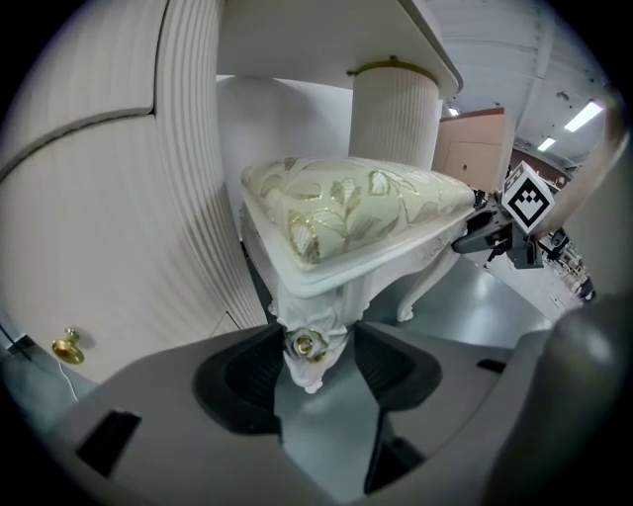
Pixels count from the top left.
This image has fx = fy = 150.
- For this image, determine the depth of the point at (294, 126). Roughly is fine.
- about 54 centimetres
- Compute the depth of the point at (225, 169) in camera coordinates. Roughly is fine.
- about 50 centimetres
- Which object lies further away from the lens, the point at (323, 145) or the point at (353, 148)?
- the point at (323, 145)
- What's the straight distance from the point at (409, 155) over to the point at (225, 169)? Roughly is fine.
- about 66 centimetres
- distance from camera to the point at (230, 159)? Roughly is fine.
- about 49 centimetres
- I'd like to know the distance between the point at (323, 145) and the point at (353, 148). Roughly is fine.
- about 32 centimetres
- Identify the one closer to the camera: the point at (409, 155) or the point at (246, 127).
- the point at (409, 155)
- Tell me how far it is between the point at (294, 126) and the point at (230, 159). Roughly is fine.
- about 32 centimetres
